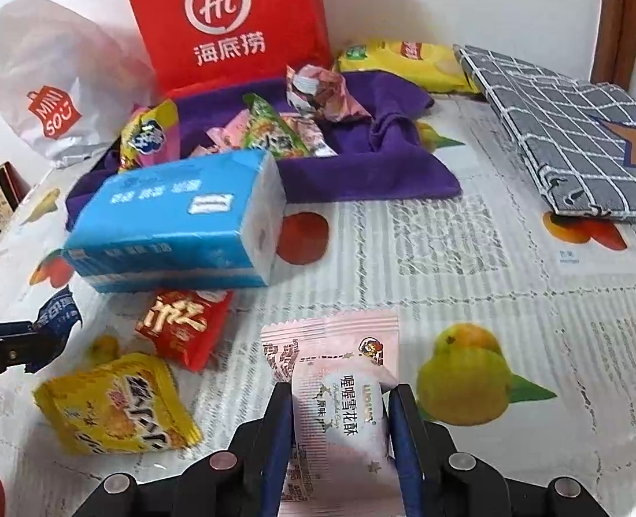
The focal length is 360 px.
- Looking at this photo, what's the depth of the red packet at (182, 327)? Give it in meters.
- The camera is 0.196m from the red packet at (182, 327).
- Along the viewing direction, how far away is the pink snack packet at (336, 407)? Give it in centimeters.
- The pink snack packet at (336, 407) sits about 10.1cm away.
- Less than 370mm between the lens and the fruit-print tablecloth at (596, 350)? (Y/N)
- Y
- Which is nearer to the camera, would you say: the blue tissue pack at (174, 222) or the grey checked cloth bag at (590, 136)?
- The blue tissue pack is closest.
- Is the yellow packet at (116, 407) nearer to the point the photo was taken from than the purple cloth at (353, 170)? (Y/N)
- Y
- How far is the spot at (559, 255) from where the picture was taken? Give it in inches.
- It's roughly 8.3in from the lens.
